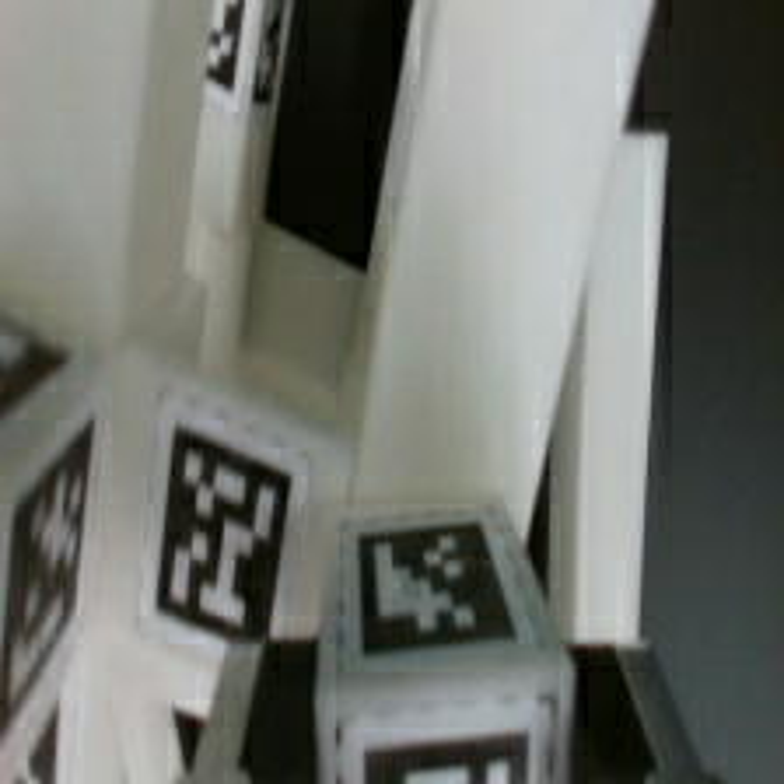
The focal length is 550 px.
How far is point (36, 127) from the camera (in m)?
0.083
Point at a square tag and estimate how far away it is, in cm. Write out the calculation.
Position in the image: (229, 498)
Edge pixels: (151, 516), (297, 528)
Apparent size = √((297 − 151)² + (528 − 516)²) = 146 px
Real size ≈ 2.5 cm
Distance from the camera = focal length × real size ÷ apparent size = 550 × 2.5 ÷ 146 = 9.4 cm
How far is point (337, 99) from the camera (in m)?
0.180
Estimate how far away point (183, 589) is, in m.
0.097
